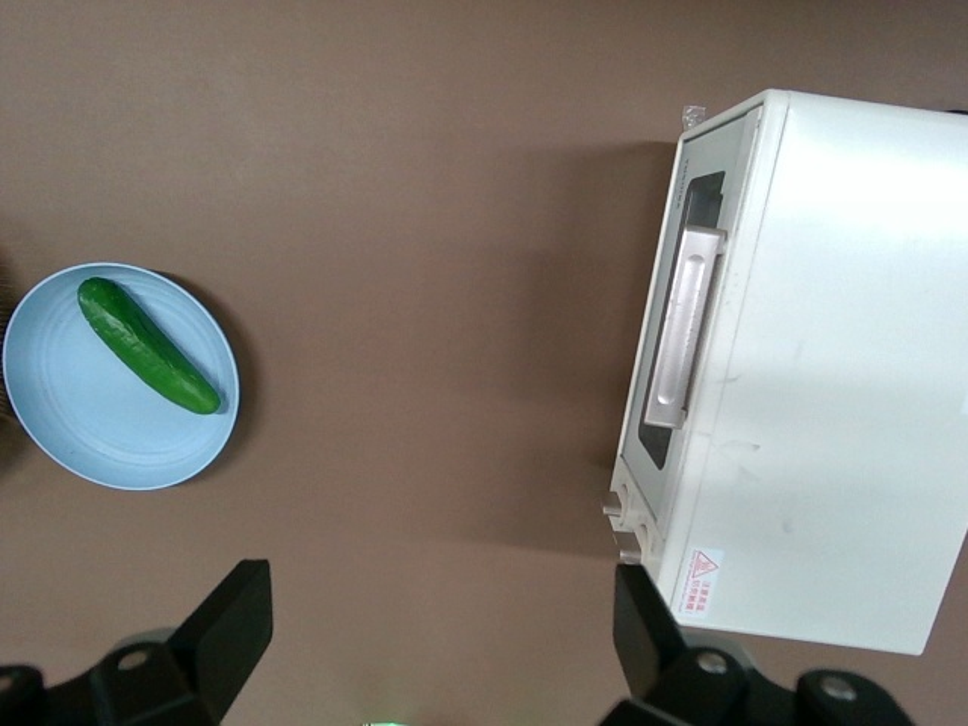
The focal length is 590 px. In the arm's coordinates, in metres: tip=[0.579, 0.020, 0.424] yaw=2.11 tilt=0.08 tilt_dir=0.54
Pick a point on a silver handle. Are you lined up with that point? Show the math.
Silver handle: pixel (701, 242)
Going straight down, the gripper lands at: (482, 327)
Offset right in the image ≈ 0.142 m
Offset up in the image ≈ 0.080 m
Image right, in the arm's axes = (cos(yaw), sin(yaw)) = (cos(2.11), sin(2.11)) = (-0.513, 0.858)
Image up, in the arm's axes = (-sin(yaw), cos(yaw)) = (-0.858, -0.513)
Move = offset right × image right + offset up × image up = 0.142 × (-0.513, 0.858) + 0.080 × (-0.858, -0.513) = (-0.141, 0.081) m
New position = tip + move = (0.579, 0.020) + (-0.141, 0.081) = (0.438, 0.101) m
Length of the move = √((-0.141)² + 0.081²) = 0.163 m
Lined up (within 0.02 m)? 0.163 ≥ 0.02, so no
